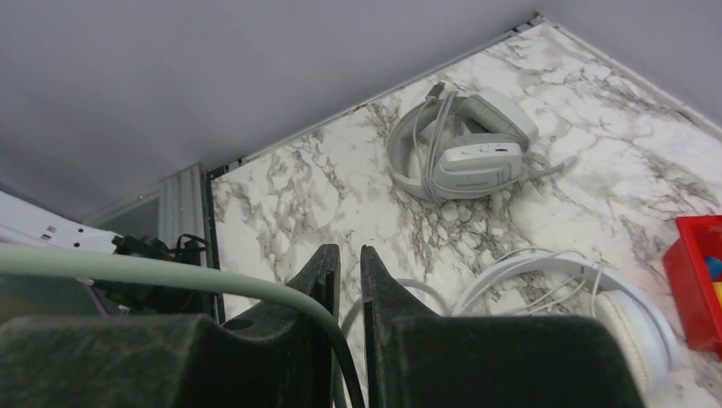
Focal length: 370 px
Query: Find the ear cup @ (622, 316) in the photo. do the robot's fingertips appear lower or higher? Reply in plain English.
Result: The robot's fingertips are higher in the photo.
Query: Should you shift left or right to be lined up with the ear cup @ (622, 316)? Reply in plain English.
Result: With the gripper as reference, the ear cup @ (622, 316) sits to the right.
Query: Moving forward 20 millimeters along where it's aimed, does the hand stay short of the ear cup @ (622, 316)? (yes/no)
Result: Yes
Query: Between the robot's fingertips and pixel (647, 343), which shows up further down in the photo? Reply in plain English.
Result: Pixel (647, 343) is further down in the photo.
